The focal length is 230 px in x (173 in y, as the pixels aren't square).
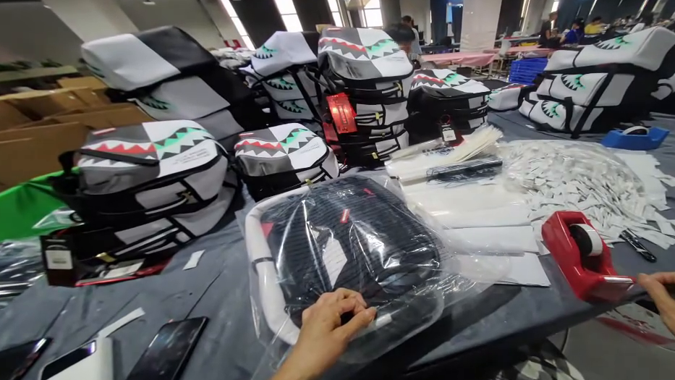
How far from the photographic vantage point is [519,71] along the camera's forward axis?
13.033 feet

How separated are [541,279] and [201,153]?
3.331ft

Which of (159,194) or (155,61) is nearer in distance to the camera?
(159,194)

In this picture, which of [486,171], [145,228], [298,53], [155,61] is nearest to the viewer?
[486,171]

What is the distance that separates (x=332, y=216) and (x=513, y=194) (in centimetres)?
51.2

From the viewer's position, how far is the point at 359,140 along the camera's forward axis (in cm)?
89.8

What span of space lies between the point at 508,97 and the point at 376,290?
152.2 centimetres

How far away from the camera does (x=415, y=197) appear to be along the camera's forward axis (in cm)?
66.4

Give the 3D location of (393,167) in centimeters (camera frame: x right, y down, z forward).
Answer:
(20.4, -11.0, 82.9)

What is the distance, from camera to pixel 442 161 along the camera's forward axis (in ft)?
2.539

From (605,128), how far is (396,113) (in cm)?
104.8

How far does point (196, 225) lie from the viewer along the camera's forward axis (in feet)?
2.704

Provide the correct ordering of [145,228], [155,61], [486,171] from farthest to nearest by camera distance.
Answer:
[155,61], [145,228], [486,171]

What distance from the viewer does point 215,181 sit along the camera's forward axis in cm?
86.3

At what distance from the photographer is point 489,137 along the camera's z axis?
0.728 m

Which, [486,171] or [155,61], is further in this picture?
[155,61]

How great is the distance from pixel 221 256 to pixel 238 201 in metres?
0.294

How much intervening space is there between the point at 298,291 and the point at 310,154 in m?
0.595

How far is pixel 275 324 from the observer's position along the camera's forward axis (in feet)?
1.381

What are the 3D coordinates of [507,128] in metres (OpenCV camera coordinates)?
(0.867, -0.425, 0.963)

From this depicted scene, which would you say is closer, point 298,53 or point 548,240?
point 548,240

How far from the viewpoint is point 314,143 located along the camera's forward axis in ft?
3.055

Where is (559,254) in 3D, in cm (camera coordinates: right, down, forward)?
(46.9, 19.3, 38.5)
